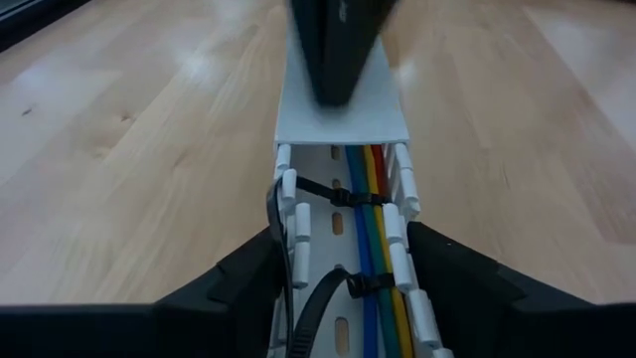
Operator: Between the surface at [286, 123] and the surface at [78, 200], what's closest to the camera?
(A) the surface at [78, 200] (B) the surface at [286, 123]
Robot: B
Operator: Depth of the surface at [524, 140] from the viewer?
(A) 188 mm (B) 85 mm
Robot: A
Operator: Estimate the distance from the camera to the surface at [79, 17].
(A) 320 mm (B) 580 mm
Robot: A
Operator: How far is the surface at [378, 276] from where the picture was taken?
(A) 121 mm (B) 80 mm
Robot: A
